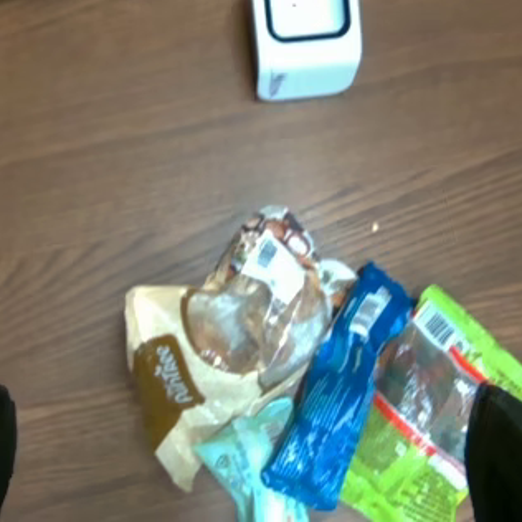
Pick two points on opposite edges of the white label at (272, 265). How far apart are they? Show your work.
Physical size ≈ 4.7 cm
Endpoints: (253, 251), (301, 287)
Apparent size = √((301 - 253)² + (287 - 251)²) = 60 px
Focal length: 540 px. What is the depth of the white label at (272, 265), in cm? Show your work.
Distance from the camera = focal length × physical size / apparent size = 540 × 4.7 / 60 = 42.3 cm
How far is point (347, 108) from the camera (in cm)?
51.0
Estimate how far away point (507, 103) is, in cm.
51.8
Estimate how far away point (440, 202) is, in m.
0.493
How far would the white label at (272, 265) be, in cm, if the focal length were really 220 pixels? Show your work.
Distance from the camera = focal length × physical size / apparent size = 220 × 4.7 / 60 = 17.2 cm
